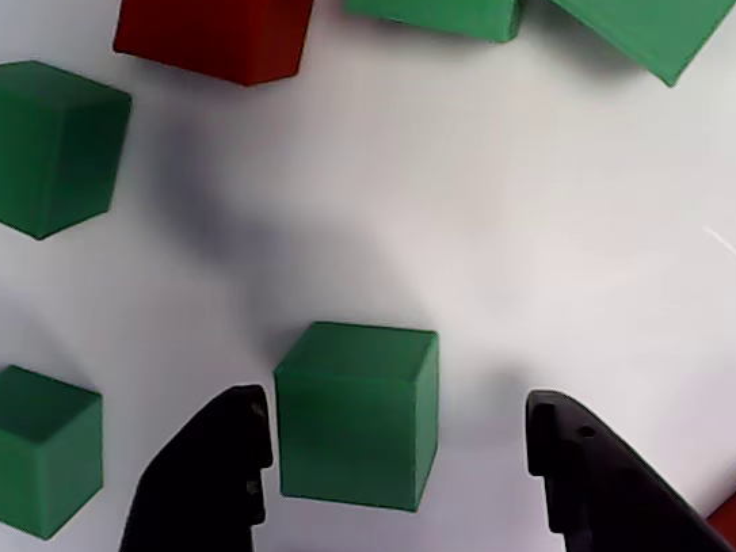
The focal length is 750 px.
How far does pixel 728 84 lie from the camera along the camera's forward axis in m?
0.100

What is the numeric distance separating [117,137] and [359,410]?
0.061 meters

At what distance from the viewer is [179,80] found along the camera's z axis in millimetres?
120

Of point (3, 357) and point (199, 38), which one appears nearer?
point (199, 38)

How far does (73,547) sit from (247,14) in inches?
5.19

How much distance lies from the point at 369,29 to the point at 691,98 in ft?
0.168

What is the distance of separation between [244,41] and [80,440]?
0.082m

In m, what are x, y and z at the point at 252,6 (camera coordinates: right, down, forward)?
(-0.016, -0.036, 0.094)

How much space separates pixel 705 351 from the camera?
0.368 feet

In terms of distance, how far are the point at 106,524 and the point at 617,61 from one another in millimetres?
141

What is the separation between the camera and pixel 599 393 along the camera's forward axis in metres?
0.119

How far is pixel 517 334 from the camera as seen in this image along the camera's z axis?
11.9 cm

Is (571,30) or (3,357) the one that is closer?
(571,30)

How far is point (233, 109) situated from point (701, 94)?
0.074m

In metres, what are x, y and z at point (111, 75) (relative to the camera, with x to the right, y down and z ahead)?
(-0.047, -0.036, 0.122)

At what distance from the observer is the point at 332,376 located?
4.18 inches

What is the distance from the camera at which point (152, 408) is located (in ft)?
0.459

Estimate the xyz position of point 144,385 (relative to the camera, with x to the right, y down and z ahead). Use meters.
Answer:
(-0.044, 0.022, 0.139)

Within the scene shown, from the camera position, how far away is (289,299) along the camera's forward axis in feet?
0.411

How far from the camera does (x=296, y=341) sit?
12.7 centimetres
